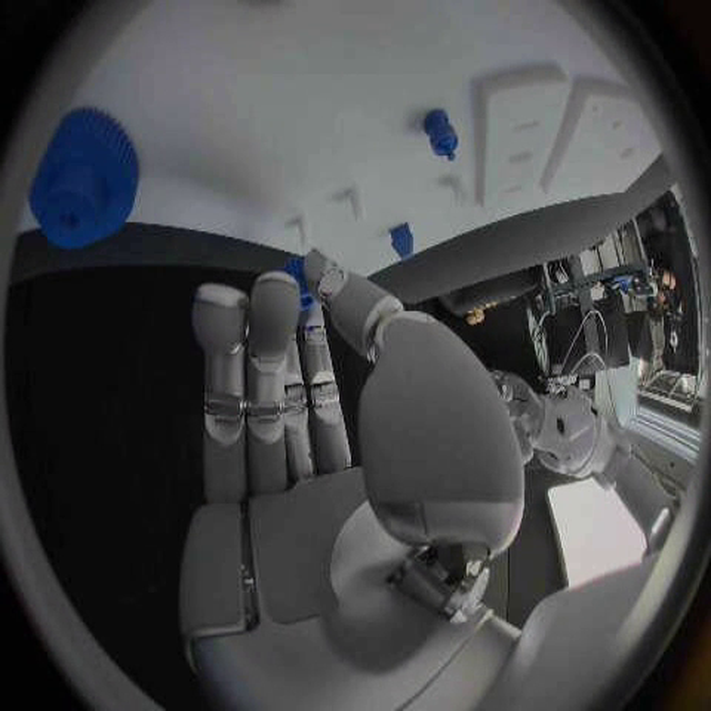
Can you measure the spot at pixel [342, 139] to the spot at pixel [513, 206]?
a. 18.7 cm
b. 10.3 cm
a. 18.7 cm
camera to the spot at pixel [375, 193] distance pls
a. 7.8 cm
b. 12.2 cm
b. 12.2 cm
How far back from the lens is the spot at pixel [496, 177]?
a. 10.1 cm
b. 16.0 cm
a. 10.1 cm
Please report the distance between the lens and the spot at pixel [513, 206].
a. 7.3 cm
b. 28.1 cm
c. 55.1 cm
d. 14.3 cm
d. 14.3 cm
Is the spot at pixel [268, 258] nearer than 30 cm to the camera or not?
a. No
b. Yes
b. Yes
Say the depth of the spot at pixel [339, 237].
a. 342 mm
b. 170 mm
b. 170 mm
